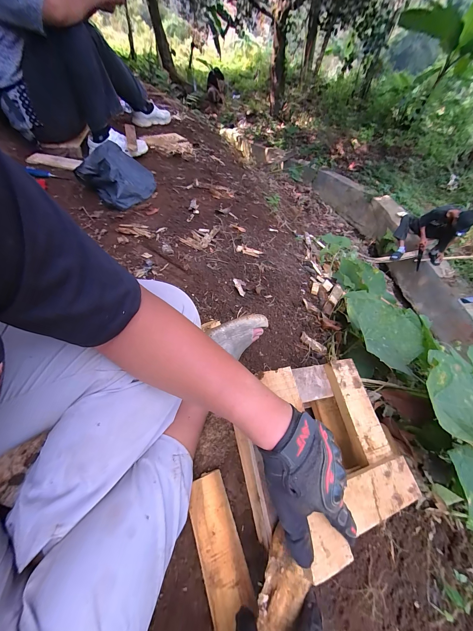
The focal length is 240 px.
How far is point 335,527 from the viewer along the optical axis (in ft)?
0.945

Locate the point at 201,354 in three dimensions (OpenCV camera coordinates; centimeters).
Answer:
(-4.0, 4.4, 26.9)

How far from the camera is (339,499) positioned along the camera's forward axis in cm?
26.0

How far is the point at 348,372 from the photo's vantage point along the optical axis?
0.479 metres

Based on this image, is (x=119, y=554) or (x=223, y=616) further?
(x=223, y=616)

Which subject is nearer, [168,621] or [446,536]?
[168,621]

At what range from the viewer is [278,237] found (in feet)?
3.430

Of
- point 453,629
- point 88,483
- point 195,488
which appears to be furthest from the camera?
point 453,629

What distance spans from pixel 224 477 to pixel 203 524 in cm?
7.1

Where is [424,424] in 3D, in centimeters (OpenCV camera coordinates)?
(43.4, 25.2, 55.3)

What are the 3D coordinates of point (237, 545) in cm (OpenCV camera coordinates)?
(0.1, 34.7, 36.1)

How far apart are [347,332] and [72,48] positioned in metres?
1.435

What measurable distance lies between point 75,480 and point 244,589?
11.06 inches

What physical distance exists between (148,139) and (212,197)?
2.219 ft

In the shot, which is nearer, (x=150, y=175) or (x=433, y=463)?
(x=433, y=463)

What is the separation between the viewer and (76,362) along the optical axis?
1.037 ft

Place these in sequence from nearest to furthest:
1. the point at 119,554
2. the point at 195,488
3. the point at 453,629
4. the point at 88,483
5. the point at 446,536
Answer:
the point at 119,554 → the point at 88,483 → the point at 195,488 → the point at 453,629 → the point at 446,536

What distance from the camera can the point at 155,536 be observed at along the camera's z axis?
299mm

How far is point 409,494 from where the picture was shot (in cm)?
37.7

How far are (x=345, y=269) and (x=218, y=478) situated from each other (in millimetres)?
1014

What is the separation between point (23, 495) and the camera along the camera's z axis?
0.306 m

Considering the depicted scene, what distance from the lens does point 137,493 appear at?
32.0 centimetres

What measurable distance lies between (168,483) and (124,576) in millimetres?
97
